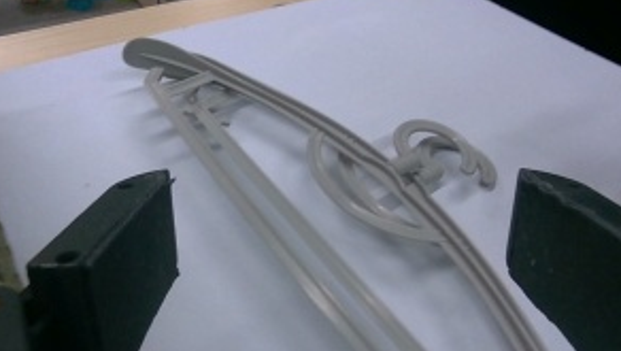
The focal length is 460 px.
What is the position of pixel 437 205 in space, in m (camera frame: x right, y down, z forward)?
(0.087, 0.020, 0.320)

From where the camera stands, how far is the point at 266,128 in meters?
0.374

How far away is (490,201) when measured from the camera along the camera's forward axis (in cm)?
35.2

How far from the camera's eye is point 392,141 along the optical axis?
38.6 centimetres

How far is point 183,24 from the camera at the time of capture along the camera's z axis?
507 mm

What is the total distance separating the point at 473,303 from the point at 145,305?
24.7 centimetres

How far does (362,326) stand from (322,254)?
0.171ft

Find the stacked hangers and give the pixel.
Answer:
(420,164)

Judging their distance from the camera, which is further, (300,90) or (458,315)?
(300,90)

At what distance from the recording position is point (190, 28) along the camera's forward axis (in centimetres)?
46.8

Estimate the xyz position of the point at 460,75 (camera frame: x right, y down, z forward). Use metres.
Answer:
(0.156, -0.104, 0.477)

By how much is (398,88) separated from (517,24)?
0.849 feet

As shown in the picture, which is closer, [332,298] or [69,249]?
[69,249]

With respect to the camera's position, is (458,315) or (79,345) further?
(458,315)

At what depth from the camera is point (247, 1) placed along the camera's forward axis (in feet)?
1.870

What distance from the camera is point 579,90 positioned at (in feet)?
1.606

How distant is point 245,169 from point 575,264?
26.4 centimetres

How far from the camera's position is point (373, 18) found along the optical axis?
54.6cm
